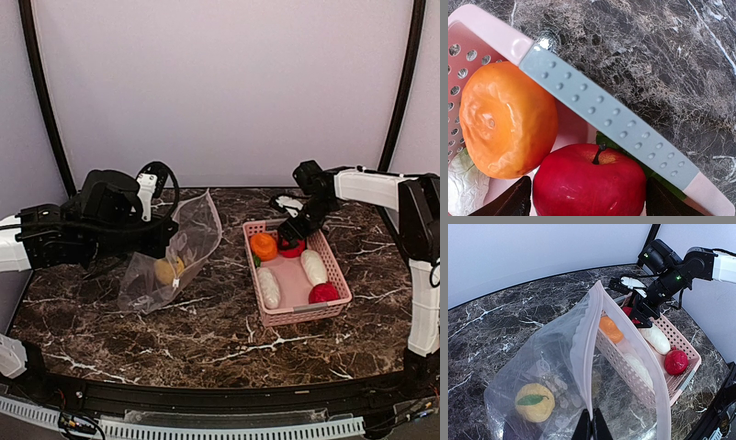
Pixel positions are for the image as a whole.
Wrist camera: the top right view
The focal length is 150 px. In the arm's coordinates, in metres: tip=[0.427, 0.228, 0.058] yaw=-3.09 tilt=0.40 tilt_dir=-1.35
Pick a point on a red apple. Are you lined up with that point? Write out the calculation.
Red apple: pixel (588, 180)
Where the gripper would land: (588, 186)
Offset right in the picture ~ 0.002 m
Offset up in the picture ~ 0.018 m
Picture right, in the arm's axes = (cos(yaw), sin(yaw)) = (cos(-3.09), sin(-3.09)) = (-0.999, -0.052)
Picture up, in the arm's axes = (-sin(yaw), cos(yaw)) = (0.052, -0.999)
Move = offset right * picture right + offset up * picture up = 0.002 * (-0.999, -0.052) + 0.018 * (0.052, -0.999) = (-0.001, -0.018) m
Goal = tip + move = (0.427, 0.228) + (-0.001, -0.018) = (0.426, 0.210) m
Length of the move = sqrt((-0.001)**2 + (-0.018)**2) = 0.018 m
Lined up (within 0.02 m)? 0.018 < 0.02, so yes
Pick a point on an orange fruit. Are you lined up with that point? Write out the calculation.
Orange fruit: pixel (506, 119)
Where the gripper would land: (588, 186)
Offset right in the picture ~ -0.044 m
Offset up in the picture ~ 0.046 m
Picture right, in the arm's axes = (cos(yaw), sin(yaw)) = (cos(-3.09), sin(-3.09)) = (-0.999, -0.052)
Picture up, in the arm's axes = (-sin(yaw), cos(yaw)) = (0.052, -0.999)
Move = offset right * picture right + offset up * picture up = -0.044 * (-0.999, -0.052) + 0.046 * (0.052, -0.999) = (0.046, -0.044) m
Goal = tip + move = (0.427, 0.228) + (0.046, -0.044) = (0.473, 0.184) m
Length of the move = sqrt(0.046**2 + (-0.044)**2) = 0.064 m
Lined up (within 0.02 m)? 0.064 >= 0.02, so no
